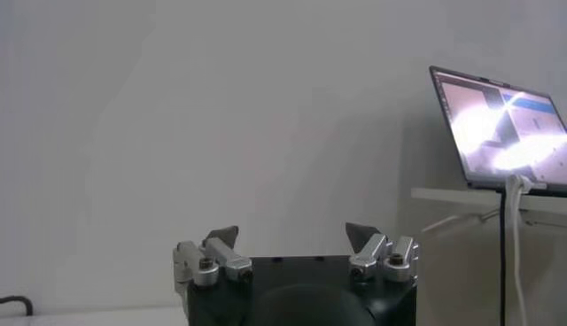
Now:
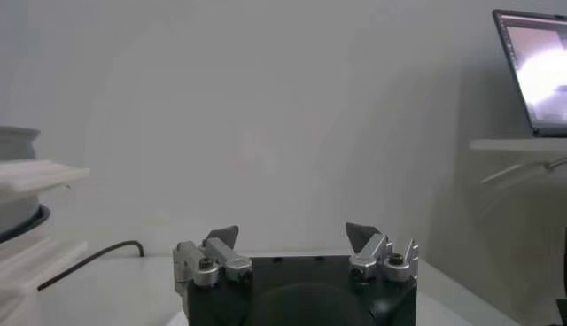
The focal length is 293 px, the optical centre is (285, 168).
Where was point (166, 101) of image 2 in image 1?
[85, 127]
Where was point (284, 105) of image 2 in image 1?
[225, 141]
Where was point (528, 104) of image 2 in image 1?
[462, 157]
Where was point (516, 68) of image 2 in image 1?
[451, 122]
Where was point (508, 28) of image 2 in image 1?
[443, 84]
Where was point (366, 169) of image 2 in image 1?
[309, 213]
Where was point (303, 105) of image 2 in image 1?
[245, 143]
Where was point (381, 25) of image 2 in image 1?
[328, 69]
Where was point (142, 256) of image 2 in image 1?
[29, 315]
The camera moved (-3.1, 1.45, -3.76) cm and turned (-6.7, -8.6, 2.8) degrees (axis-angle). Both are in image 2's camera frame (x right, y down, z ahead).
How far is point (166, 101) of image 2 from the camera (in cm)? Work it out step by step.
Match in image 1: (85, 127)
Lens distortion: small
Corrected for the turn = (85, 127) rotated by (6.7, 8.6, -2.8) degrees = (138, 105)
Disparity in x = 138 - 166 = -28 px
Pixels from centre = 138 - 285 = -147 px
Depth = (focal length * move right - pixels from centre * move ahead) / disparity = (293 * (-3.1) - (-147) * (-3.76)) / (-28) = (-908.3 - 552.72) / (-28) = -1461.02 / (-28) = 52.2 cm
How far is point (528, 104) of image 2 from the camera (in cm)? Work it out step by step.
Match in image 1: (462, 157)
Lens distortion: small
Corrected for the turn = (462, 157) rotated by (6.7, 8.6, -2.8) degrees = (530, 108)
Disparity in y = 108 - 104 = 4 px, too small to triangulate
Depth: about 48.0 cm
